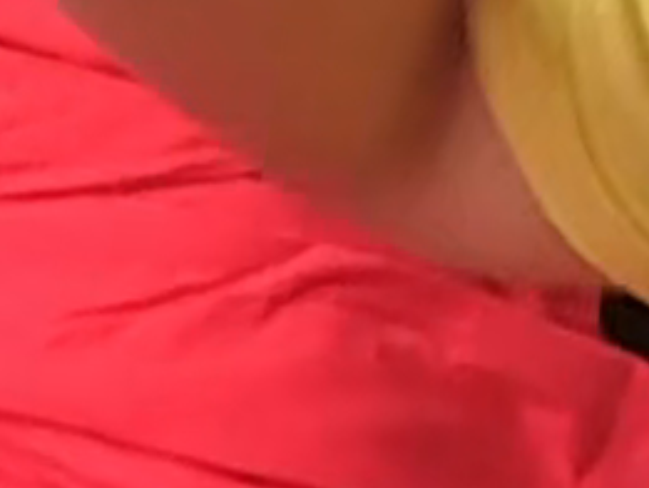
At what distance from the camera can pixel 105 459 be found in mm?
615

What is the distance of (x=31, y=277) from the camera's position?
2.068 feet

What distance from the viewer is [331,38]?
1.164 ft

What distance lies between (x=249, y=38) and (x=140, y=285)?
0.949 ft

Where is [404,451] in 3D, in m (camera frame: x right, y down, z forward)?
(0.026, 0.069, 0.635)

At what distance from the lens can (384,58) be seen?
0.360 meters

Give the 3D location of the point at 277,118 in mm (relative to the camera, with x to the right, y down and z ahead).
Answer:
(-9, -24, 363)

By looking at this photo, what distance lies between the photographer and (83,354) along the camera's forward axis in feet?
2.045

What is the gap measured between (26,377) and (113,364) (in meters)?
0.029

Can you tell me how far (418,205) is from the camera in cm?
37.7

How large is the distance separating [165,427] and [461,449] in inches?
4.04

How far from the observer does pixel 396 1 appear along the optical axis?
354 mm

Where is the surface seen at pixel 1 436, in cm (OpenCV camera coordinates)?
(-10.5, 6.3, 61.9)

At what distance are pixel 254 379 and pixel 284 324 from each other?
2.1 centimetres

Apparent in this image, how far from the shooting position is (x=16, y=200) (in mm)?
640

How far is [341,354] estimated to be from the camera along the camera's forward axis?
633mm
